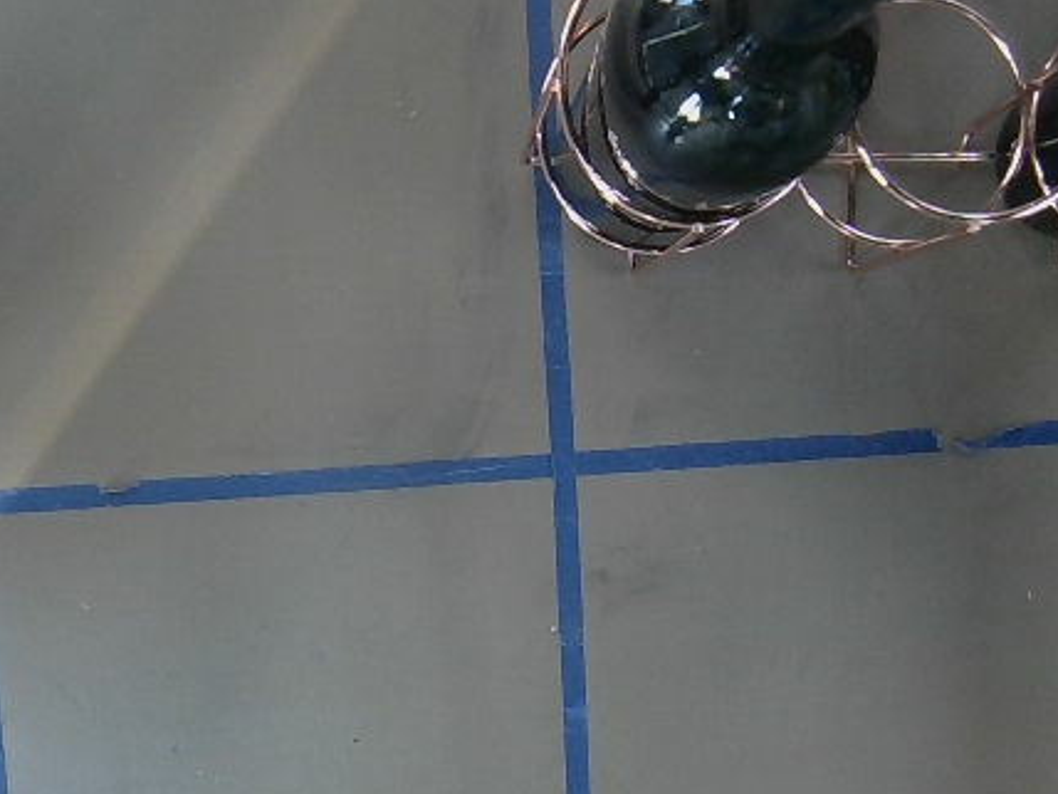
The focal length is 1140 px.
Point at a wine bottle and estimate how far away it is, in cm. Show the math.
Position in the image: (737, 72)
Edges: (604, 92), (868, 92)
Span in the image = 868 - 604 = 264 px
True span ≈ 6.8 cm
Distance from the camera = focal length * true span / span in the image = 1140 * 6.8 / 264 = 29.4 cm
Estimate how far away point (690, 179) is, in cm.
30.7
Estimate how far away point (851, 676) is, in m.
0.479
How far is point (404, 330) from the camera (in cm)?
46.0
